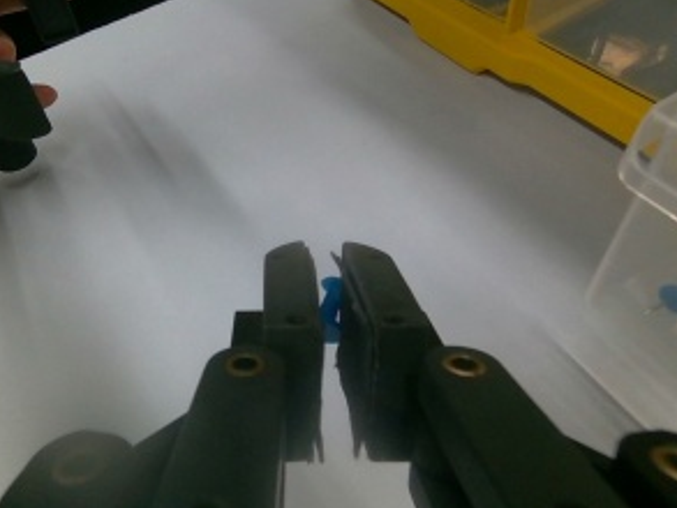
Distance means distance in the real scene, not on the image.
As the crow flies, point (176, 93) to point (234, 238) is 12.7 centimeters.
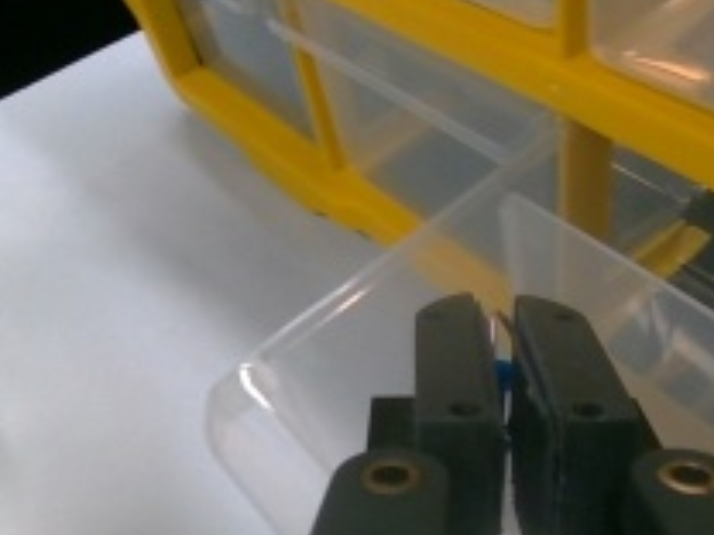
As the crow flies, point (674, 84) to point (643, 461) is 9.3 centimeters.
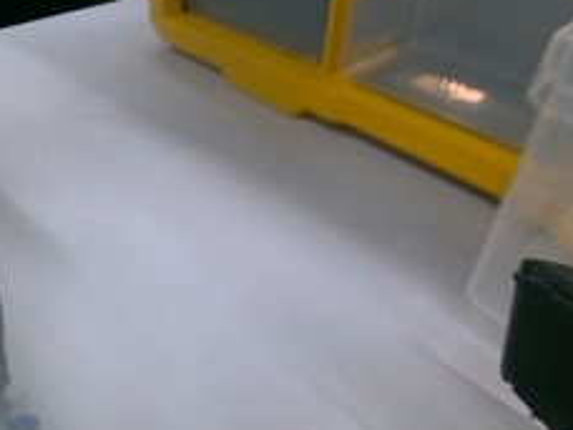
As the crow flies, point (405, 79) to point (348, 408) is 15.6 centimeters.
